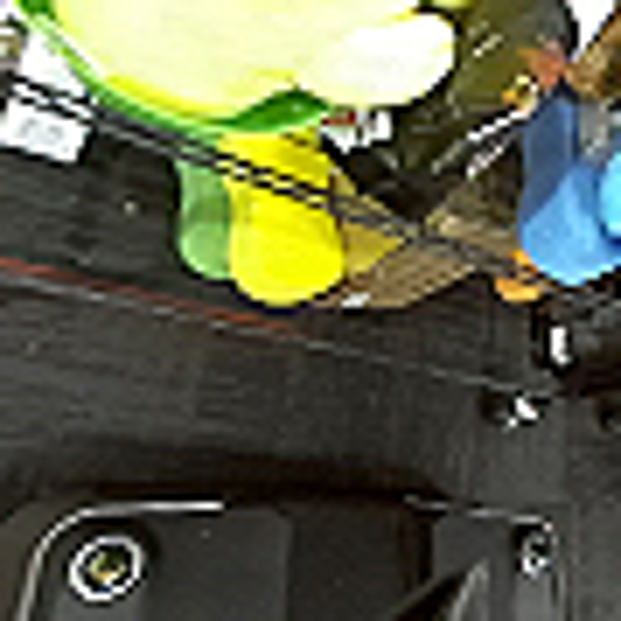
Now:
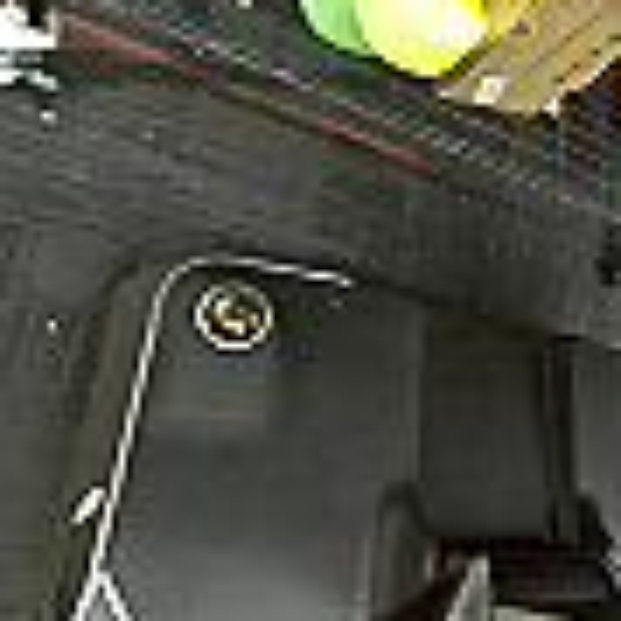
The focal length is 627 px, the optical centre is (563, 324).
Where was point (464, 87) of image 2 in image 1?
[331, 301]
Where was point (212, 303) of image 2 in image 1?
[86, 561]
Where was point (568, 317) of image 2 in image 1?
[450, 458]
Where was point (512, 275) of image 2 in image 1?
[394, 428]
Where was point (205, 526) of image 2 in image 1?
out of view
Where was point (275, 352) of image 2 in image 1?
[148, 590]
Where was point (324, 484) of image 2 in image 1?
out of view
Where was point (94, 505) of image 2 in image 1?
out of view
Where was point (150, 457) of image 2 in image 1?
out of view
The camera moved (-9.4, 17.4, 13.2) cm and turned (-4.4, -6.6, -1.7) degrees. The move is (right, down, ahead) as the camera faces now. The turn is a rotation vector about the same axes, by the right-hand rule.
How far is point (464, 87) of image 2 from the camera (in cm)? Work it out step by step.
In image 1: (331, 301)
Lens distortion: small
Without the rotation = (331, 301) rotated by (4.4, 6.6, 1.7) degrees = (410, 249)
Parallax in y = 249 - 87 = 162 px
Pixels from centre = 249 - 324 = -75 px
Depth = (focal length * move down - pixels from centre * move ahead) / parallax = (627 * 17.4 - (-75) * 13.2) / 162 = (10909.8 - (-990)) / 162 = 11899.8 / 162 = 73.5 cm
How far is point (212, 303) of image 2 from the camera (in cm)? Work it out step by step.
In image 1: (86, 561)
Lens distortion: small
Without the rotation = (86, 561) rotated by (4.4, 6.6, 1.7) degrees = (195, 480)
Parallax in y = 480 - 303 = 177 px
Pixels from centre = 480 - 324 = 156 px
Depth = (focal length * move down - pixels from centre * move ahead) / parallax = (627 * 17.4 - 156 * 13.2) / 177 = (10909.8 - 2059.2) / 177 = 8850.6 / 177 = 50.0 cm
